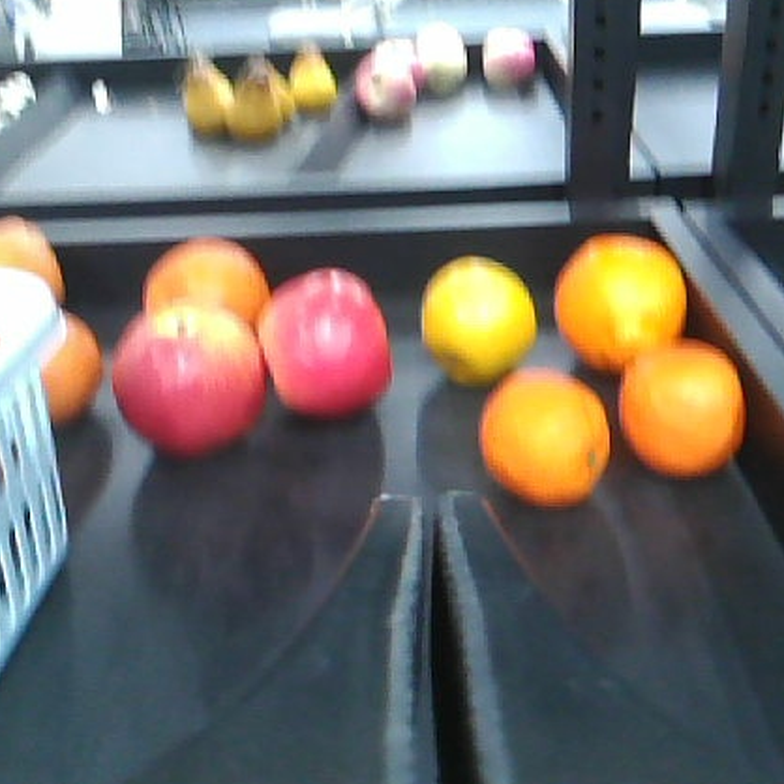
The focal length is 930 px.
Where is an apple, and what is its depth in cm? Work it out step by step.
Location: (321, 329)
Edges: (304, 275), (348, 414)
Span in the image = √((348 - 304)² + (414 - 275)²) = 146 px
Actual span ≈ 9.7 cm
Depth = focal length × actual span / span in the image = 930 × 9.7 / 146 = 61.8 cm
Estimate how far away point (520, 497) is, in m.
0.552
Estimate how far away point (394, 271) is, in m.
0.800
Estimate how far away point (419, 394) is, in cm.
66.6
